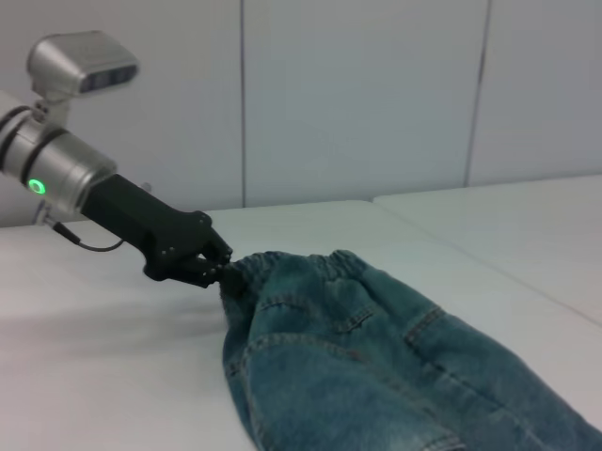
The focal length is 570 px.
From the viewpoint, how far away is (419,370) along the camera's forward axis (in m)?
0.407

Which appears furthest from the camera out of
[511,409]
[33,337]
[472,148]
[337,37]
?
[472,148]

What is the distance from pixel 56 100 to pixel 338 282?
0.254m

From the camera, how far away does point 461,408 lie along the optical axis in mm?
365

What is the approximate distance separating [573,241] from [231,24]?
1.710 feet

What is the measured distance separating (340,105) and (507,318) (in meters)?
0.438

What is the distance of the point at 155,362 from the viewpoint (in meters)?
0.436

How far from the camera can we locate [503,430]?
1.115 feet

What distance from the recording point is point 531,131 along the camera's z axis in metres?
0.966

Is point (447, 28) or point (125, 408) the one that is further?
point (447, 28)

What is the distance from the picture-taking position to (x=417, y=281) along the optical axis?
592mm

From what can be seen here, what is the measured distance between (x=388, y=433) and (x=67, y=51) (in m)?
0.328

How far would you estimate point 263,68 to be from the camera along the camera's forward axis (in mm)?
790

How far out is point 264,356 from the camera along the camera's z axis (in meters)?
0.369

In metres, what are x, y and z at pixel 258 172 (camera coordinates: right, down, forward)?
(-0.072, -0.081, 0.841)

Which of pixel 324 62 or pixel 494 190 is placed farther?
pixel 494 190

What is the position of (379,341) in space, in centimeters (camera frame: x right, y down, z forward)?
(5.4, 8.6, 42.7)

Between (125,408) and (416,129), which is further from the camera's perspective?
(416,129)

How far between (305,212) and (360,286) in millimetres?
367

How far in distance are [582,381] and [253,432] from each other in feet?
0.807

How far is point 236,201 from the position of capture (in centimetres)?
84.6

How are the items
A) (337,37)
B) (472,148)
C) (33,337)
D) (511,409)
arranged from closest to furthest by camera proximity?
(511,409) < (33,337) < (337,37) < (472,148)

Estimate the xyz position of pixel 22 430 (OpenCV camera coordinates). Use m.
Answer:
(-0.178, 0.127, 0.359)
